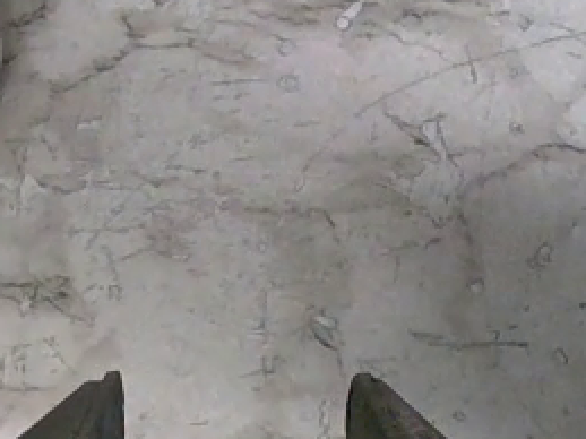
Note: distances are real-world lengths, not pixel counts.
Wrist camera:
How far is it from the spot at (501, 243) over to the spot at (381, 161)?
Around 4.7 cm.
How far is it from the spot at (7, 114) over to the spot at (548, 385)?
Around 20.4 cm.
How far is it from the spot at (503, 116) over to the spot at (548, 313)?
Around 6.5 cm.
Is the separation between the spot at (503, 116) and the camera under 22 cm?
No.
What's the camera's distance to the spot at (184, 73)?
Around 30.9 cm.
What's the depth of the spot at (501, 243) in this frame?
Around 28.7 cm.
